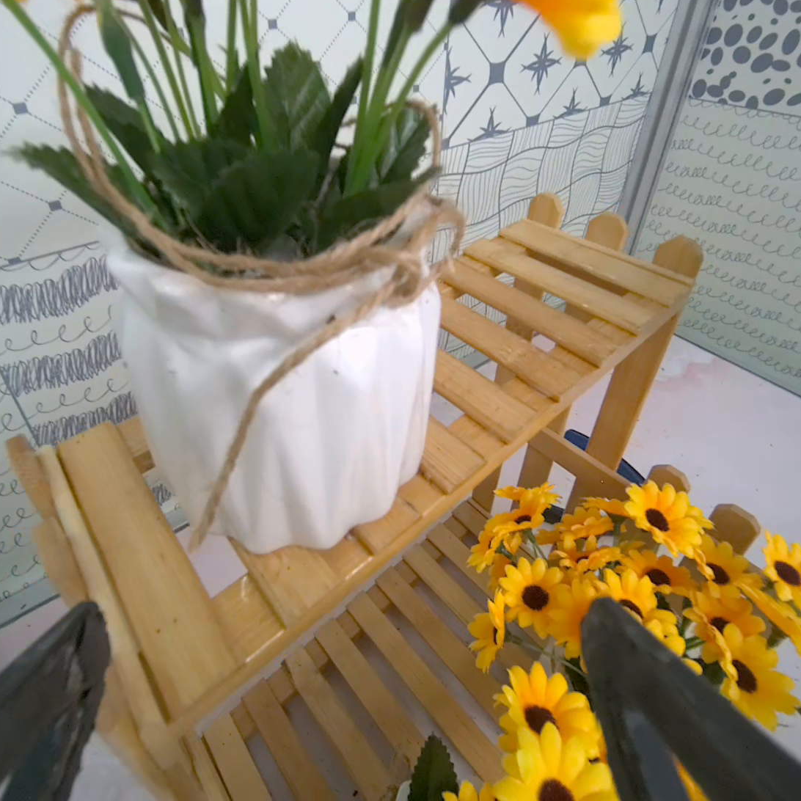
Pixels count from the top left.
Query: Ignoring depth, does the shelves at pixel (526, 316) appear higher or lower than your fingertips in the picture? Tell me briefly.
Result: The shelves at pixel (526, 316) is higher in the picture.
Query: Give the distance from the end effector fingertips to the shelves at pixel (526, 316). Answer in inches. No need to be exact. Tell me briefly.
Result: The shelves at pixel (526, 316) lies roughly 7 in from the fingertips.
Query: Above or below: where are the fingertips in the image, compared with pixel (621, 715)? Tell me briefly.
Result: In the image, the fingertips are above pixel (621, 715).
